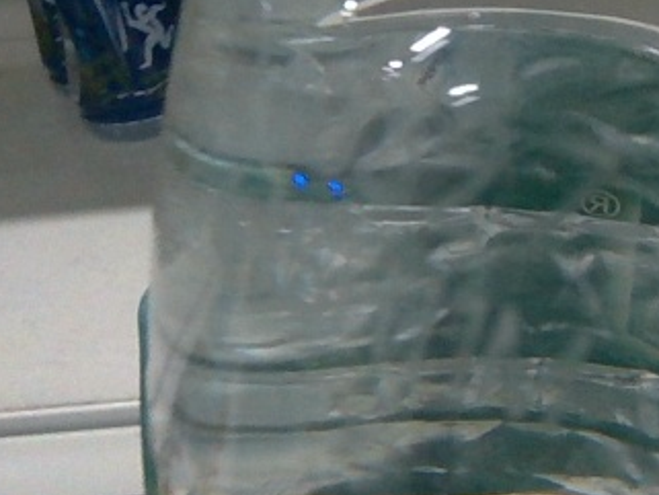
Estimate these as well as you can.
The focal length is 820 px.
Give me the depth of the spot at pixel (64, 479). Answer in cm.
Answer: Roughly 33.2 cm from the viewpoint.
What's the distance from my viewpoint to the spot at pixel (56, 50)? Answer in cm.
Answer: The camera is 52.6 cm from the spot at pixel (56, 50).
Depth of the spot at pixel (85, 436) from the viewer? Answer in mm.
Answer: It's about 324 mm away.
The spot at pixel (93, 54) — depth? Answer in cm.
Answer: 47.0 cm or so.
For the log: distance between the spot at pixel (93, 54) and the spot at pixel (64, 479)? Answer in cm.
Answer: 24.1 cm
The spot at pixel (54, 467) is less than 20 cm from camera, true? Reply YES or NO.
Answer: NO
